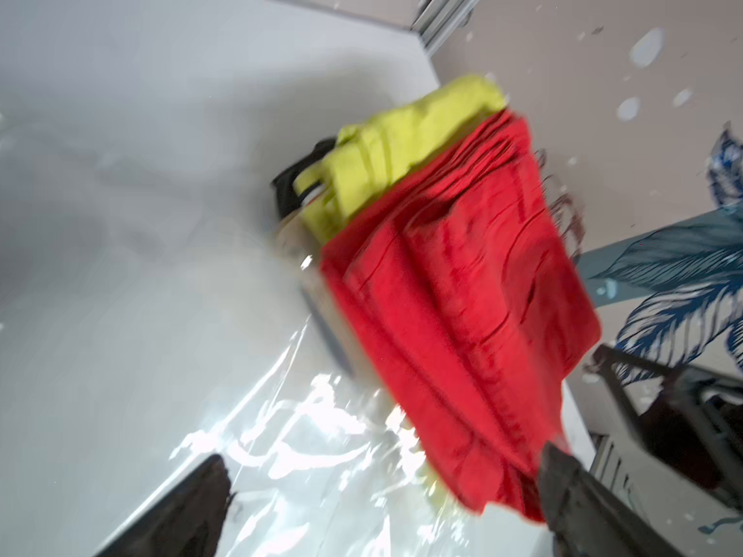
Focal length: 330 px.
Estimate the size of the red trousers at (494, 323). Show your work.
Actual size ≈ 24.9 cm
Endpoints: (409, 175), (562, 439)
Apparent size = sqrt((562 - 409)^2 + (439 - 175)^2) = 305 px
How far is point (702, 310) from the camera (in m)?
0.430
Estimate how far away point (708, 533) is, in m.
0.510
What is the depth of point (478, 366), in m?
0.204
